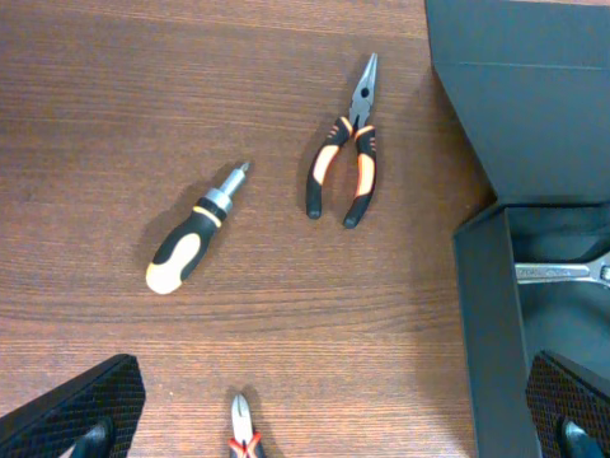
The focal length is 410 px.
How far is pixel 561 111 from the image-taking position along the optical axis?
337 mm

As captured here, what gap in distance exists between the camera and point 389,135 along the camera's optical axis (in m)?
0.361

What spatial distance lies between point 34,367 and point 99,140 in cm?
17.7

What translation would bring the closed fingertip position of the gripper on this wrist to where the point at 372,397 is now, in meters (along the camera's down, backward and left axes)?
(0.093, -0.212, -0.045)

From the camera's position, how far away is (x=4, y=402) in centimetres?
29.9

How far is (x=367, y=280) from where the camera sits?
12.94 inches

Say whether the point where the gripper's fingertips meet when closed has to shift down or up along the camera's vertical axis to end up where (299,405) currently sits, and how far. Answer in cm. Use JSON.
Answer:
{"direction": "down", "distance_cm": 9.6}

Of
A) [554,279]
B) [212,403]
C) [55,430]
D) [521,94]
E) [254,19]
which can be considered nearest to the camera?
[55,430]

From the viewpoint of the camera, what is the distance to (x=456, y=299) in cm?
32.7

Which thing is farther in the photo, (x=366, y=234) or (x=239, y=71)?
(x=239, y=71)

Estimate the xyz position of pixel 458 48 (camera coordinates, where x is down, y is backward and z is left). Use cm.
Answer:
(-17.4, -38.7, -14.8)

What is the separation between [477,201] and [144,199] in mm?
278

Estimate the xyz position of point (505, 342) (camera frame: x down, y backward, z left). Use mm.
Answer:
(72, -251, -127)

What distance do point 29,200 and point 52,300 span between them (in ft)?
0.269

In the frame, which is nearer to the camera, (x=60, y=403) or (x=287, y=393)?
(x=60, y=403)

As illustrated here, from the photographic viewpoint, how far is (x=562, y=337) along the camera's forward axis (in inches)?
12.69

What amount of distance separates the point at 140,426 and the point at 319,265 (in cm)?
17.2

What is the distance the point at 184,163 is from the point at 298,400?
20.7 centimetres

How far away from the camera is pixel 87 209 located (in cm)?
33.5

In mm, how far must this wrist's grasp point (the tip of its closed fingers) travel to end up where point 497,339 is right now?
206

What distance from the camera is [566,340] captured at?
1.056ft

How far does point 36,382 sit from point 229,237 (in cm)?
16.7

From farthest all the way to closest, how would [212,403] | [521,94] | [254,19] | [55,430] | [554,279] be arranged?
[254,19]
[521,94]
[554,279]
[212,403]
[55,430]

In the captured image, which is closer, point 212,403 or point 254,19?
point 212,403

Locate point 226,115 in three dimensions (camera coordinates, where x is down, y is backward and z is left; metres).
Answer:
(-0.098, -0.360, 0.066)

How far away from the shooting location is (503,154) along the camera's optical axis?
0.292m

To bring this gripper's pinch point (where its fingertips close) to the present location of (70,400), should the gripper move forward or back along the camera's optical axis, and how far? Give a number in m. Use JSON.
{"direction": "back", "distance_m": 0.020}
